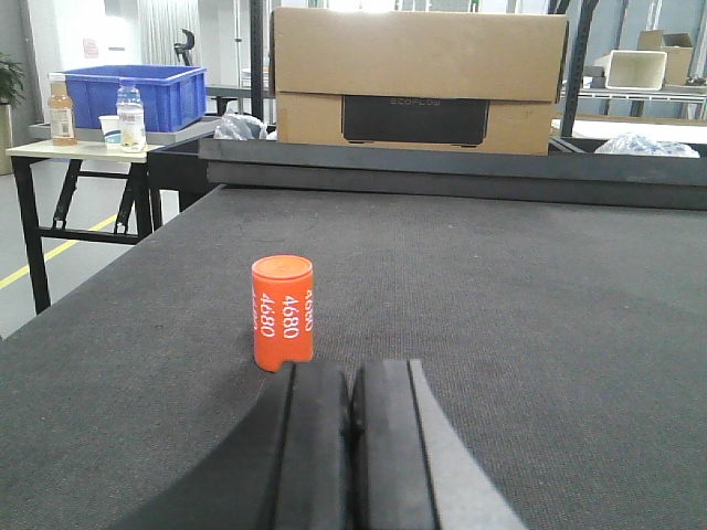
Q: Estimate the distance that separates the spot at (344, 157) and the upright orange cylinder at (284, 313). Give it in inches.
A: About 21.8 inches apart.
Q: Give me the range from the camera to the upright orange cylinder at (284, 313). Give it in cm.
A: Its depth is about 39.6 centimetres.
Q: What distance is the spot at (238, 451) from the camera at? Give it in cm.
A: The camera is 8.2 centimetres from the spot at (238, 451).
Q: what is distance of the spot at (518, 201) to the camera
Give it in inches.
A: Looks like 35.2 inches.
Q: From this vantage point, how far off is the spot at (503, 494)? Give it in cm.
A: Somewhere near 30.9 centimetres.
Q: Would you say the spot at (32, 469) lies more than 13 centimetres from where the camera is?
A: yes
